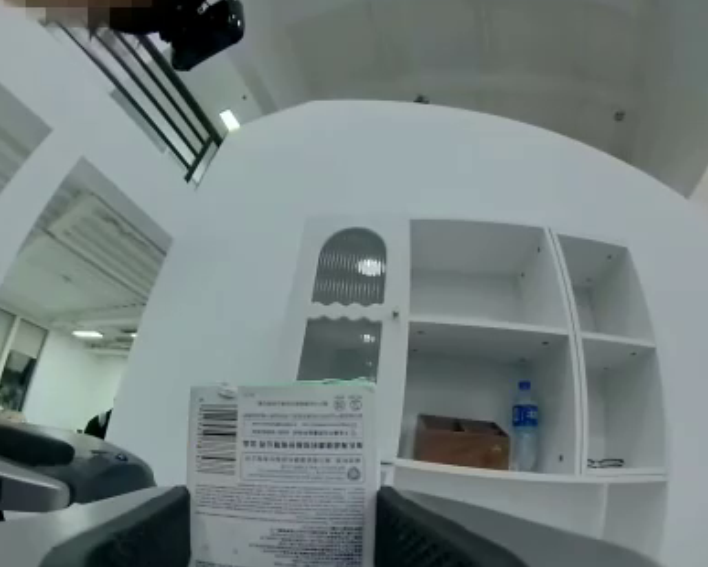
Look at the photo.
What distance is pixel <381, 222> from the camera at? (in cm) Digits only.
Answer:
86.5
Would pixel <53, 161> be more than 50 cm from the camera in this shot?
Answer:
Yes.
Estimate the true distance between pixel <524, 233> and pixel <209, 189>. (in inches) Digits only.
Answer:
82.0
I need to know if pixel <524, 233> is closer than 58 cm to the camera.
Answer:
No.
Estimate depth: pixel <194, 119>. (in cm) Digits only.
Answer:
231.5
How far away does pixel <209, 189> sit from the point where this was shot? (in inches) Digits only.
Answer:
79.1
